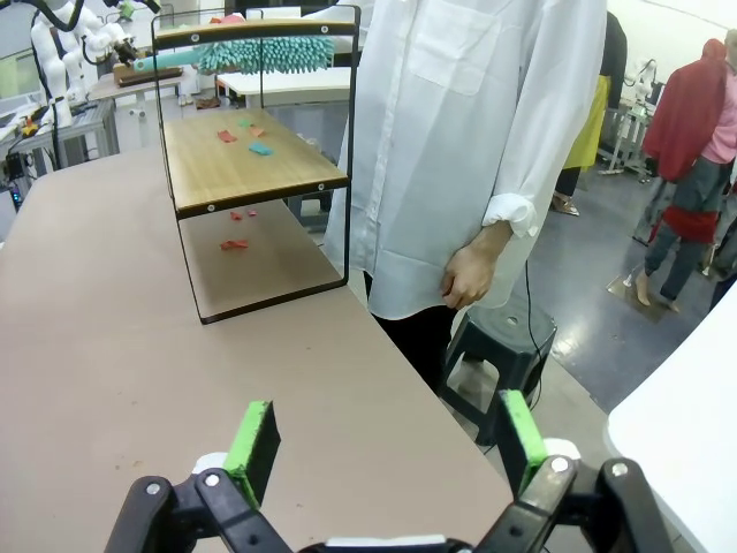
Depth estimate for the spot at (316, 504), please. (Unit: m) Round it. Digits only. 0.3
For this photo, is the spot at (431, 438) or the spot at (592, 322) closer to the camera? spot at (431, 438)
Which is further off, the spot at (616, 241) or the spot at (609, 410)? spot at (616, 241)
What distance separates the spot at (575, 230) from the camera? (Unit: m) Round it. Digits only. 2.7
